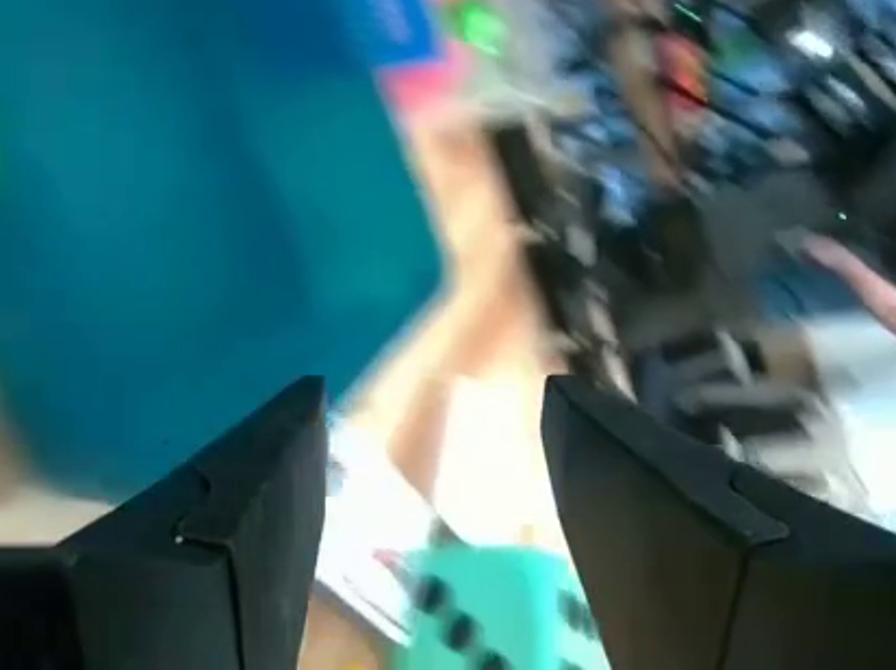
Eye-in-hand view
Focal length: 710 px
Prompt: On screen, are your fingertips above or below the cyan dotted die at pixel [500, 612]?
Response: above

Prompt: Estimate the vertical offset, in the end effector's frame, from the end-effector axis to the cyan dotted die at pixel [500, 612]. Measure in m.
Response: down 0.181

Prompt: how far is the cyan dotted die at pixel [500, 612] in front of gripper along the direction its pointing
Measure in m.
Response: 0.140

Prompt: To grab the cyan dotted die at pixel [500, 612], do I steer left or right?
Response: right

